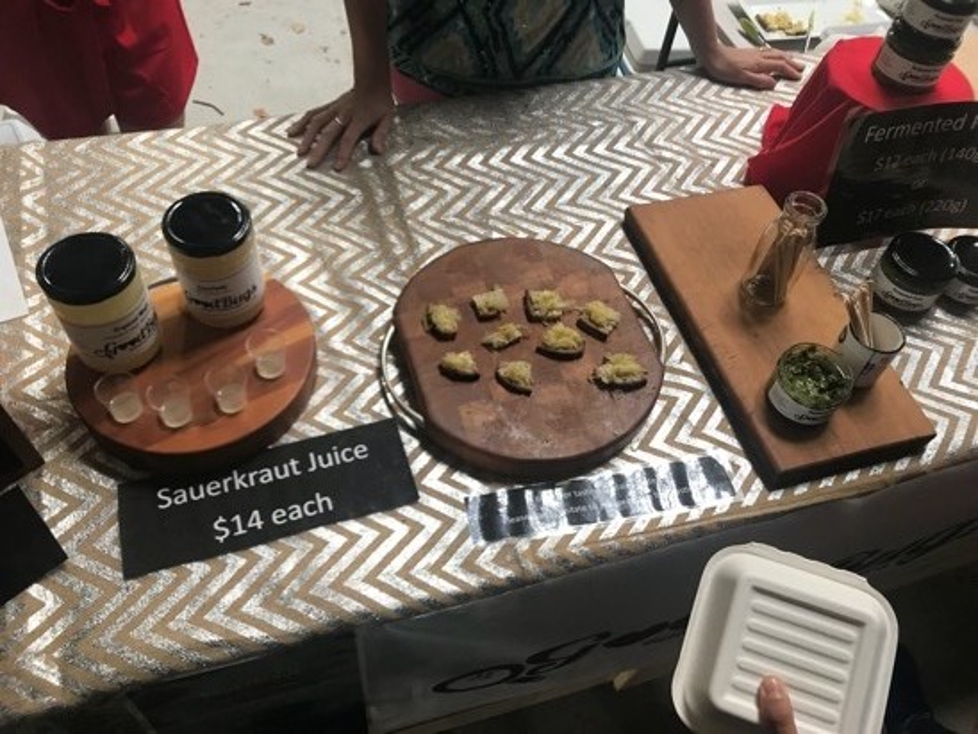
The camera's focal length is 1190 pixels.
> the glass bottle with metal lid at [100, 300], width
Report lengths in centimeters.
~8.0 cm
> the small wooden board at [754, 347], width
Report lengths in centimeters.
~15.6 cm
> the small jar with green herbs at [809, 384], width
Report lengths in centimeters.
~7.5 cm
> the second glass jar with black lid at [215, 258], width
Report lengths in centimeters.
~7.4 cm
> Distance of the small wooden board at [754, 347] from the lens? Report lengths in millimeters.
~1199 mm
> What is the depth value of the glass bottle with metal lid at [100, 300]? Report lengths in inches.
~40.1 in
